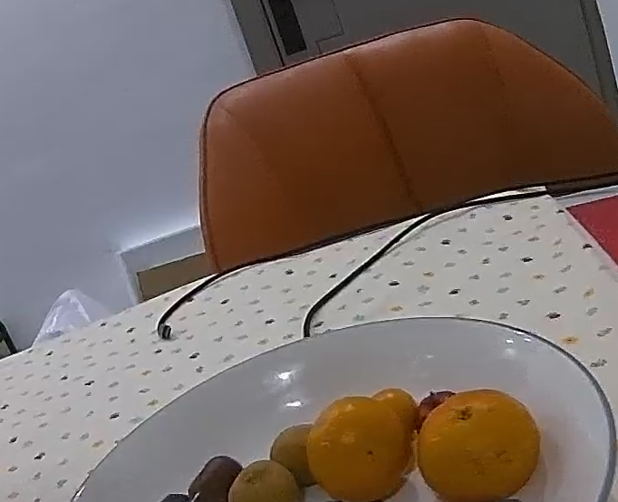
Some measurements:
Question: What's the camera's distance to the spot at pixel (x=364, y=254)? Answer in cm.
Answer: 53.8

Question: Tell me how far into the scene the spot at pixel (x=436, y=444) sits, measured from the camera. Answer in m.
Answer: 0.219

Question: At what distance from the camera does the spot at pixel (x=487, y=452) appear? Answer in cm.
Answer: 21.0

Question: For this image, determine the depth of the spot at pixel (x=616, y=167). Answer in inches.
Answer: 27.4

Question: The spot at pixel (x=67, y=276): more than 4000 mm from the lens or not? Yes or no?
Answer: no

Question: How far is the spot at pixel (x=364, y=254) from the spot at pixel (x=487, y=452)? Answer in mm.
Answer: 335

